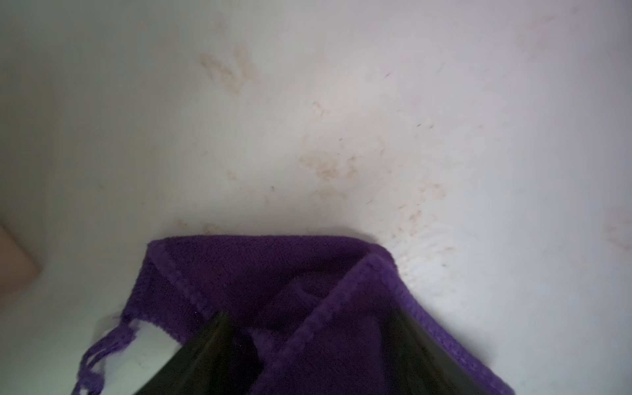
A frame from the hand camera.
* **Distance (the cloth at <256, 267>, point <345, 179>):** 5.4 cm
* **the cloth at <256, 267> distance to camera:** 9.5 cm
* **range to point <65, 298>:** 10.8 cm
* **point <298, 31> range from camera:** 10.1 cm
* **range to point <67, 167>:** 10.4 cm
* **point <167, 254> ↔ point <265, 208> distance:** 4.4 cm
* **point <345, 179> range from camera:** 10.5 cm
